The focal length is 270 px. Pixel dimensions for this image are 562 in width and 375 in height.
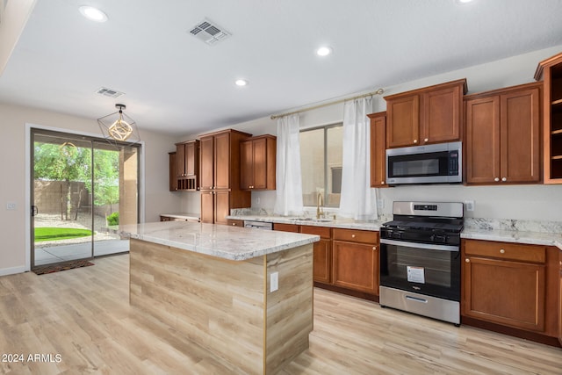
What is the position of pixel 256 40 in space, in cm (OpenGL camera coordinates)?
(-23, 138, -256)

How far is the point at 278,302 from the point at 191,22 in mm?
2356

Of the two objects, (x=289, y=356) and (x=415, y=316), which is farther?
(x=415, y=316)

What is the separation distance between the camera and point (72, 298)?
3.33 m

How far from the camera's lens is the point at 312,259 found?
2.38 meters

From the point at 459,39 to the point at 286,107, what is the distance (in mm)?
2566

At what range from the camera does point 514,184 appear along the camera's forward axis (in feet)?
8.91

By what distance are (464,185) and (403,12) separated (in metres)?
1.92

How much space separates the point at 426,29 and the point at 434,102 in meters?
0.83

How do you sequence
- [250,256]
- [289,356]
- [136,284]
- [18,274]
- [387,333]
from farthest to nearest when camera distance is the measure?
[18,274], [136,284], [387,333], [289,356], [250,256]

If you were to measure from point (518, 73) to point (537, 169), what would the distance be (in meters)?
1.08

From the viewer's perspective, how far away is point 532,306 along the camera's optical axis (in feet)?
7.67

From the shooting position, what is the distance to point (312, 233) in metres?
3.72

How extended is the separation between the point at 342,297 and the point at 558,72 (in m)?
3.08

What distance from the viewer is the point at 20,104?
4344 millimetres

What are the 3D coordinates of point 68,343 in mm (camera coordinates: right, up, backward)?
(-1818, -1334, -2330)

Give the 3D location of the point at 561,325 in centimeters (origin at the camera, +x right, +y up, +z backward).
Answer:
(221, -109, -215)

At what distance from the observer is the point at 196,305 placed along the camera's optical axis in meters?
2.33

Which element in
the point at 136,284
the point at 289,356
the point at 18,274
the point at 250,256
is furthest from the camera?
the point at 18,274

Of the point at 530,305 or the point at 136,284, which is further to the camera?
the point at 136,284

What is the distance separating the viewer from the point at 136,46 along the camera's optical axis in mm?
2623

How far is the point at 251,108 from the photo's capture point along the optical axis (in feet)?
15.1

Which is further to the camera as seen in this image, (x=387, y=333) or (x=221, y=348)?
(x=387, y=333)
